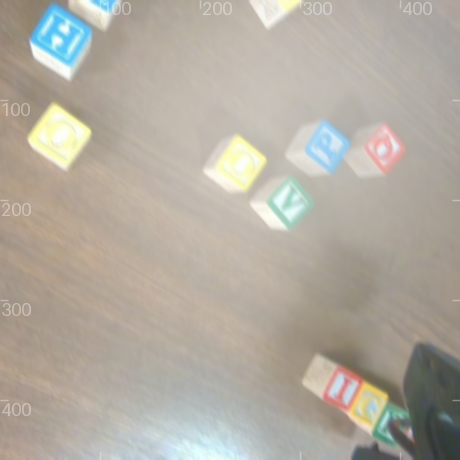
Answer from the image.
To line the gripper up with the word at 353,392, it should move 14.6 centimetres to the right and 19.5 centimetres down.
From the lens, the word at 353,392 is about 33.7 centimetres away.
